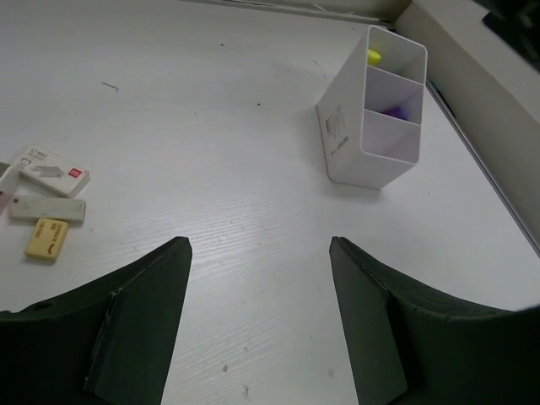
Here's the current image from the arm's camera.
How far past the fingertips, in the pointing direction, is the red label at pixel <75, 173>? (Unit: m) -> 0.131 metres
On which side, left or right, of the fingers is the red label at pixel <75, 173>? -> left
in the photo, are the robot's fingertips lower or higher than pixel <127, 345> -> higher
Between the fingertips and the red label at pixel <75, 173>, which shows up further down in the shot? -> the fingertips
